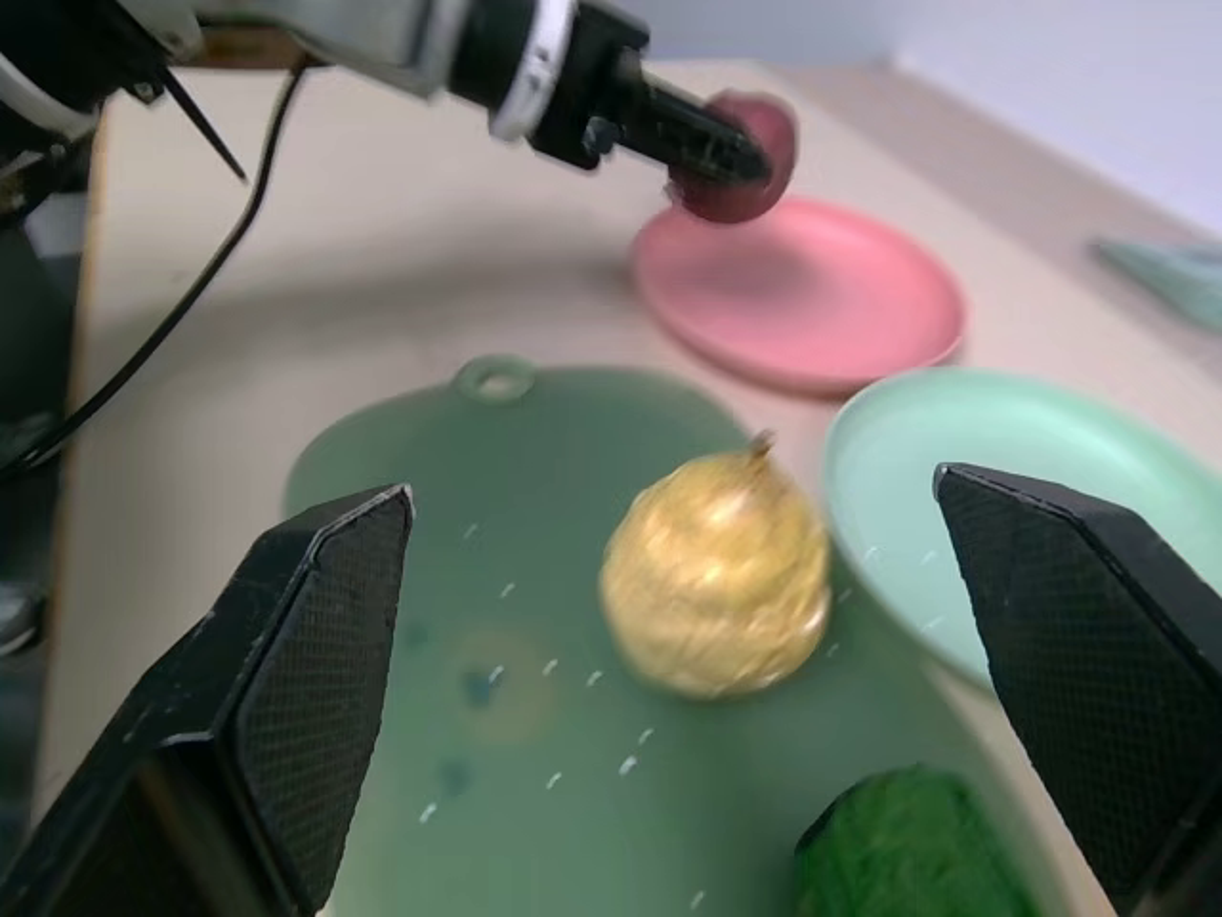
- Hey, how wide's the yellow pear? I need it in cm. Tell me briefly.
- Somewhere near 7 cm.
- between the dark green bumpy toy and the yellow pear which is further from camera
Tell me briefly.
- The more distant is the yellow pear.
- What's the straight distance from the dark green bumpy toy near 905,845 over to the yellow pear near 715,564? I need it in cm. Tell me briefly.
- Around 8 cm.
